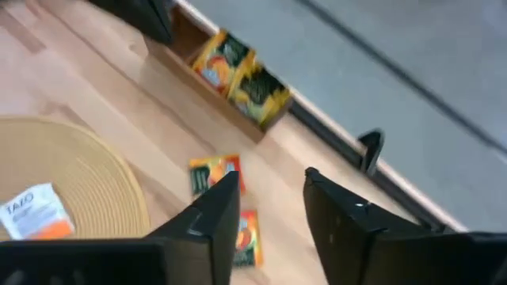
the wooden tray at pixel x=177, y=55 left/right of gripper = left
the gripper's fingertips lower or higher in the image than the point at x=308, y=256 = higher
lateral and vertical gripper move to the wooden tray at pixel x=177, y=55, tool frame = left by 135 millimetres and up by 38 millimetres
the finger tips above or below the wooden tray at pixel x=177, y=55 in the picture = below
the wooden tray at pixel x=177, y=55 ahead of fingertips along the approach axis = 349 millimetres
